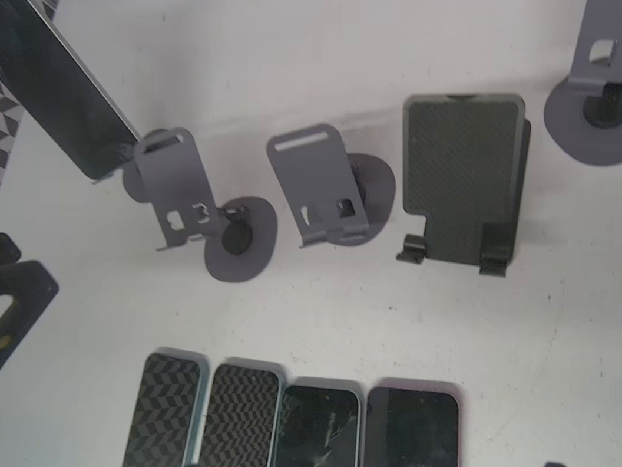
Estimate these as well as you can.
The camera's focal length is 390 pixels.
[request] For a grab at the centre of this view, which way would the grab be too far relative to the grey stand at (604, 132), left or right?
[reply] Left.
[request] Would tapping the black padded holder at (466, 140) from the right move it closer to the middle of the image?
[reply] Yes.
